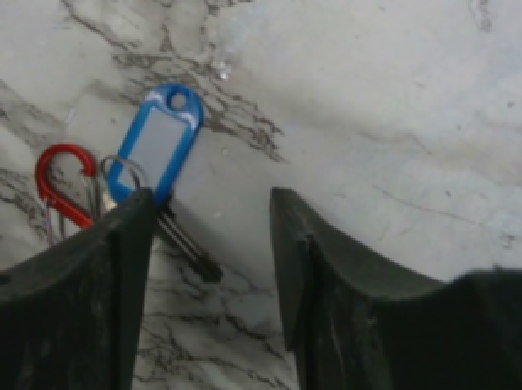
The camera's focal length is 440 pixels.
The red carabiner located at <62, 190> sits 5.8 cm from the gripper's fingertips.
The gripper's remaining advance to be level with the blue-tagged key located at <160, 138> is 2.1 cm.
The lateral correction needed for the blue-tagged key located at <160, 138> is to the left.
